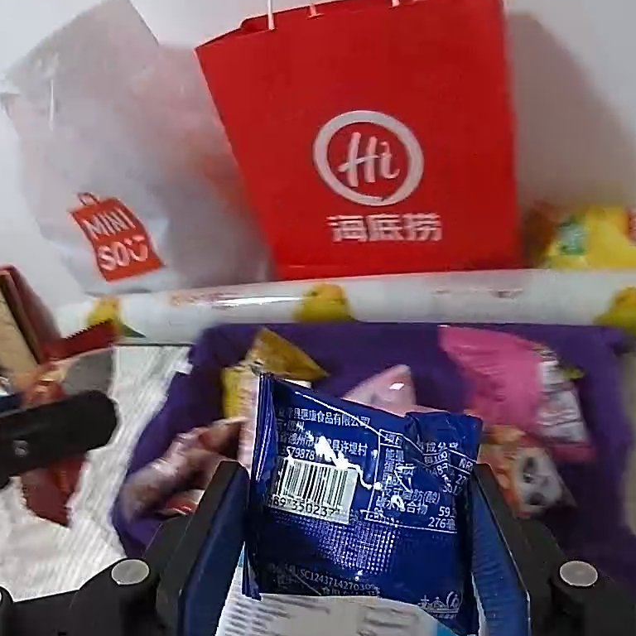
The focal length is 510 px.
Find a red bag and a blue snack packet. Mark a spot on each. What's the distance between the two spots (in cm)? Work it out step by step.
Red bag: pixel (369, 119), depth ≈ 34.5 cm
Blue snack packet: pixel (360, 504), depth ≈ 10.3 cm
Offset across the image ≈ 19.7 cm
Depth offset = 34.5 - 10.3 = 24.2 cm
Distance = √(offset across the image² + depth offset²) = √(19.7² + 24.2²) = 31.2 cm
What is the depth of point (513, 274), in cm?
38.0
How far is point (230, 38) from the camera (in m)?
0.32
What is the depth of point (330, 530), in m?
0.10
